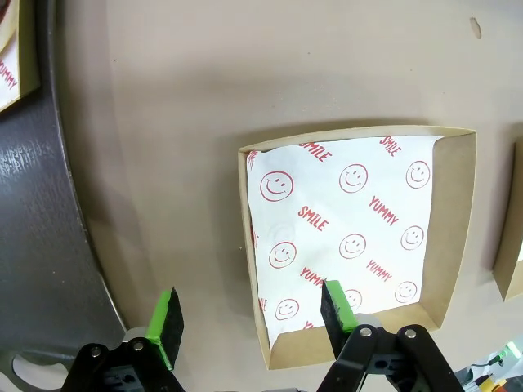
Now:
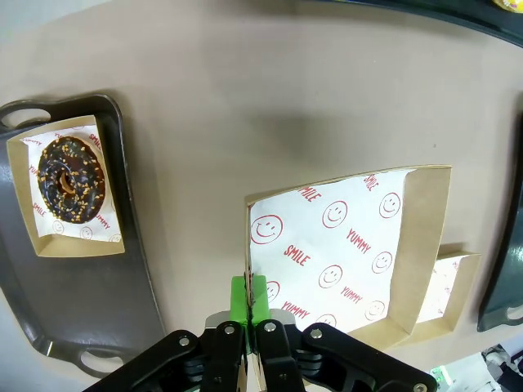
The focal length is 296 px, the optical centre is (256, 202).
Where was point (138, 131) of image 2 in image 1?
out of view
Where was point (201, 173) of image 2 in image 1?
out of view
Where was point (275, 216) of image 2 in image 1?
moved
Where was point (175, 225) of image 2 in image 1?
[133, 59]
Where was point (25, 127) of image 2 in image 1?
out of view
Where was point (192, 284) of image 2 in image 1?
[169, 195]
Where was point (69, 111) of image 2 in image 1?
out of view
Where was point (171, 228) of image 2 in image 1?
[125, 66]
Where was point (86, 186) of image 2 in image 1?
out of view
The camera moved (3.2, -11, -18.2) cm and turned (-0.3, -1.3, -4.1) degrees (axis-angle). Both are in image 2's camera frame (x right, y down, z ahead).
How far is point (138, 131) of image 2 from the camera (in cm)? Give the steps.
Same point in image 1: out of view, so can't triangulate
Depth ≈ 28.9 cm
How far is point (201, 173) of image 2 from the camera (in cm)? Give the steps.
Same point in image 1: out of view, so can't triangulate
Depth ≈ 30.5 cm
